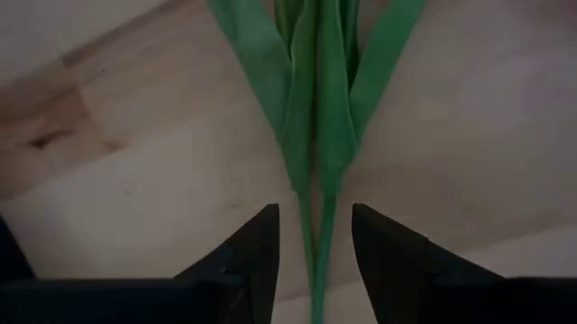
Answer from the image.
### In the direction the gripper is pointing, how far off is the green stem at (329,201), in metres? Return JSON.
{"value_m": 0.018}

